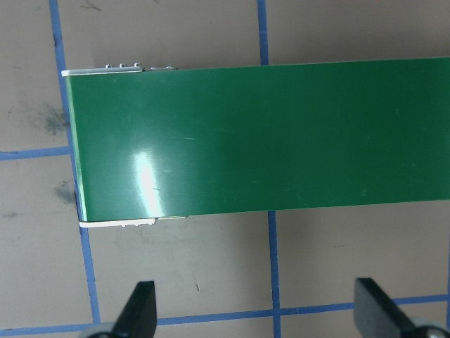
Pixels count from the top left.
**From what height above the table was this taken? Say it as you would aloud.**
forty centimetres

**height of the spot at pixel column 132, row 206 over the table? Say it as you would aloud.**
seven centimetres

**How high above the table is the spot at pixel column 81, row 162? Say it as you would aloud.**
seven centimetres

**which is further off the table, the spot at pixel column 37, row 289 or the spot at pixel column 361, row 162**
the spot at pixel column 361, row 162

